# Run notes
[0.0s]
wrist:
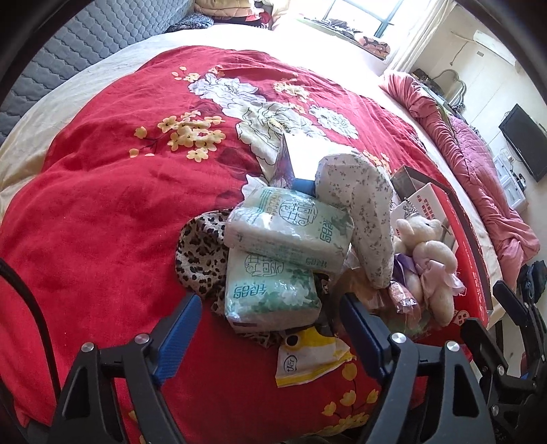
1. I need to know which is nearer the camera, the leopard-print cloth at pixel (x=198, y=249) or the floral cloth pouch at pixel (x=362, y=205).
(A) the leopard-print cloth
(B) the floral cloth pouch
(B) the floral cloth pouch
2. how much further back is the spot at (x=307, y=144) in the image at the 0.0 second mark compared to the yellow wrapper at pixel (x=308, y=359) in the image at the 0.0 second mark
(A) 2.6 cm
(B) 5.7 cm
(B) 5.7 cm
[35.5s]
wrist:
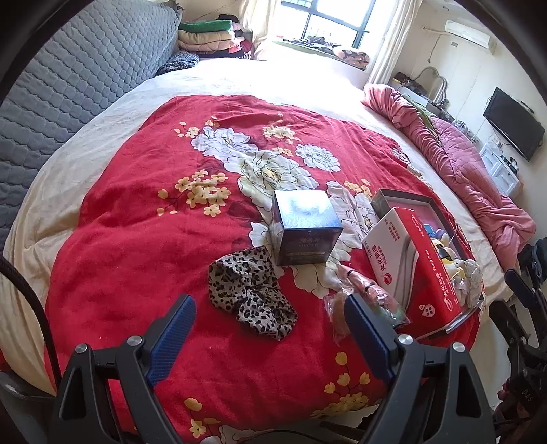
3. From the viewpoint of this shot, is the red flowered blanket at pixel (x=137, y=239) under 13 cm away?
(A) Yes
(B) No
(B) No
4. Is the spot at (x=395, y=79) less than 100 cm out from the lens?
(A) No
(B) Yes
(A) No
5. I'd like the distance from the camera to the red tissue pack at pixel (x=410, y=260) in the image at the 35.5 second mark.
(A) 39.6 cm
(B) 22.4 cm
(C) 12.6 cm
(B) 22.4 cm
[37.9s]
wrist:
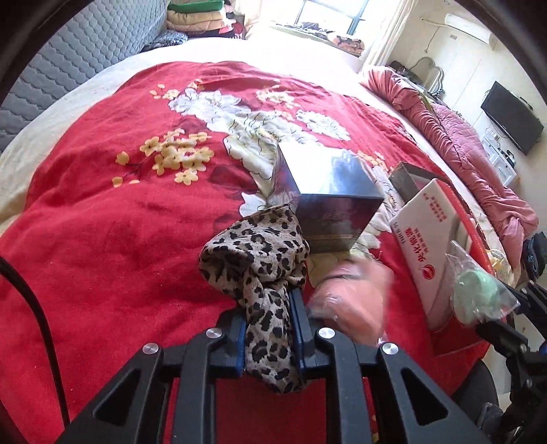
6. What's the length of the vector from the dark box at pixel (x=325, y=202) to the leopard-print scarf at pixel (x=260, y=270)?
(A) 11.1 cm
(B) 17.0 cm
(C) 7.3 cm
(C) 7.3 cm
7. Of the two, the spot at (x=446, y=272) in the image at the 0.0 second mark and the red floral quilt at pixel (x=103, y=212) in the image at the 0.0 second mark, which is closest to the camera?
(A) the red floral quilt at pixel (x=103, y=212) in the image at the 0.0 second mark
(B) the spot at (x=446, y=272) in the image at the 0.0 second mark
(B) the spot at (x=446, y=272) in the image at the 0.0 second mark
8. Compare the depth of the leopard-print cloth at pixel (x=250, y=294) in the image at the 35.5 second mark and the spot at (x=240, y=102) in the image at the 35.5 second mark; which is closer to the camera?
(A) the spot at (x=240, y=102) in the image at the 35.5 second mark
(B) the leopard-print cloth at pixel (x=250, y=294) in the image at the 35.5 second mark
(B) the leopard-print cloth at pixel (x=250, y=294) in the image at the 35.5 second mark
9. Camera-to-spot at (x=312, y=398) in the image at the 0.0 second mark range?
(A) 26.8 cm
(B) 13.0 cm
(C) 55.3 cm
(B) 13.0 cm
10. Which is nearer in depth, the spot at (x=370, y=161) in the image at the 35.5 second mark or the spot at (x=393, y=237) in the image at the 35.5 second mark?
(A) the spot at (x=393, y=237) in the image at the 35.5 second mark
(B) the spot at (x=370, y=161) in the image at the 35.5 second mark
(A) the spot at (x=393, y=237) in the image at the 35.5 second mark
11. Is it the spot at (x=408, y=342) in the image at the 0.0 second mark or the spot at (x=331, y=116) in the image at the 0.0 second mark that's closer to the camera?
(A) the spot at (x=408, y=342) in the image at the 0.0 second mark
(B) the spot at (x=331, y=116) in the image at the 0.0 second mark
(A) the spot at (x=408, y=342) in the image at the 0.0 second mark
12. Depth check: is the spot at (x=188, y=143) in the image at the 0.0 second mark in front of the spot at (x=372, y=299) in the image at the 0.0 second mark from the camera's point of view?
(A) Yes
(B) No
(B) No
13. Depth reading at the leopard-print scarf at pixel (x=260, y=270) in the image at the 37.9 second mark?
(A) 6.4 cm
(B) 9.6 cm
(B) 9.6 cm
